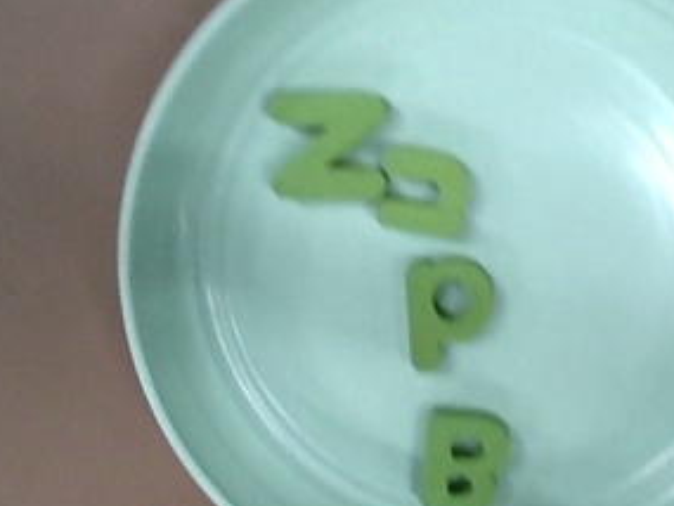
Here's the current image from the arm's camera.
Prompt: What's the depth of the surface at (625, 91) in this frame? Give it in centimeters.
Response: Approximately 23.9 cm.

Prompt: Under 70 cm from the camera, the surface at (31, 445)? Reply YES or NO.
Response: YES

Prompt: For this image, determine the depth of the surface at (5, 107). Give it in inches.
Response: Around 10.9 in.

